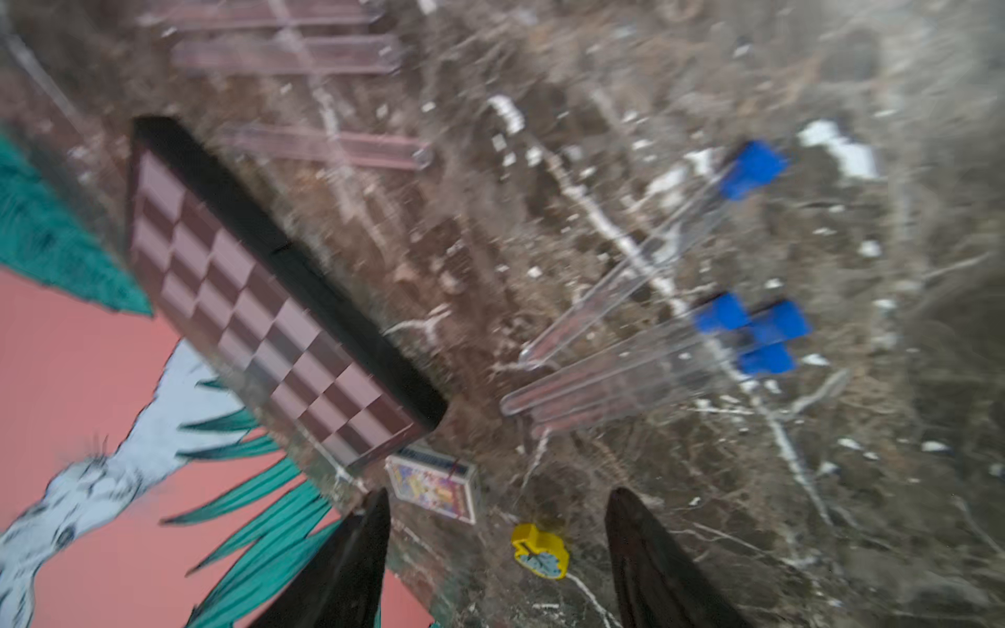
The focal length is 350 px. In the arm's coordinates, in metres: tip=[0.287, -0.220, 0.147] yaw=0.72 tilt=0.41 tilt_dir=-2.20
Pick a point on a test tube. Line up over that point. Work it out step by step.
Test tube: pixel (288, 142)
Going straight down, the gripper lands at: (585, 279)
Error right in the picture: about -0.196 m
Error up in the picture: about 0.057 m
Picture right, in the arm's axes = (cos(yaw), sin(yaw)) = (cos(0.72), sin(0.72)) = (0.752, 0.659)
Picture up, in the arm's axes = (-sin(yaw), cos(yaw)) = (-0.659, 0.752)
Move = error right * picture right + error up * picture up = -0.196 * (0.752, 0.659) + 0.057 * (-0.659, 0.752) = (-0.185, -0.086) m
New position = tip + move = (0.287, -0.220) + (-0.185, -0.086) = (0.102, -0.306) m
Length of the move = sqrt((-0.185)^2 + (-0.086)^2) = 0.204 m
Lined up to begin with (within 0.02 m)? 0.204 >= 0.02, so no
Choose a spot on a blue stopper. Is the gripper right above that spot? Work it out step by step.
Blue stopper: pixel (759, 166)
Going straight down, the gripper lands at: (585, 279)
Error right in the picture: about 0.061 m
Error up in the picture: about 0.064 m
Picture right, in the arm's axes = (cos(yaw), sin(yaw)) = (cos(0.72), sin(0.72)) = (0.752, 0.659)
Picture up, in the arm's axes = (-sin(yaw), cos(yaw)) = (-0.659, 0.752)
Move = error right * picture right + error up * picture up = 0.061 * (0.752, 0.659) + 0.064 * (-0.659, 0.752) = (0.004, 0.088) m
New position = tip + move = (0.287, -0.220) + (0.004, 0.088) = (0.291, -0.132) m
Length of the move = sqrt(0.004^2 + 0.088^2) = 0.088 m
Lined up (within 0.02 m)? 0.088 >= 0.02, so no
